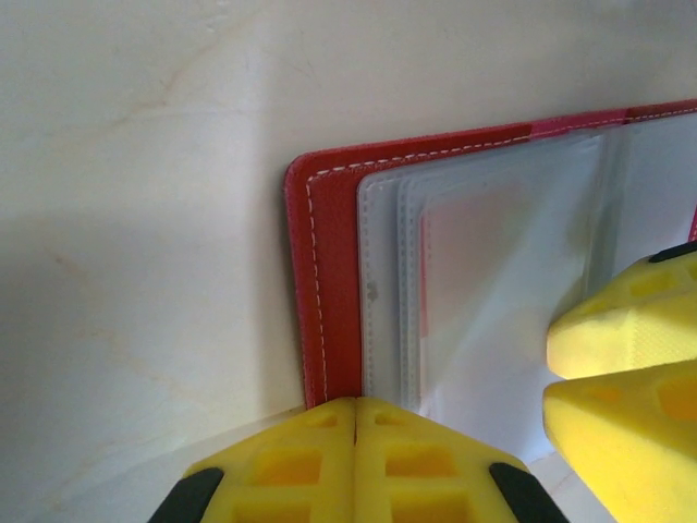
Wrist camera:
range to the spot at pixel (676, 499)	7 centimeters
lens-to-spot at pixel (481, 224) distance	9 centimeters
card holder in frame	True
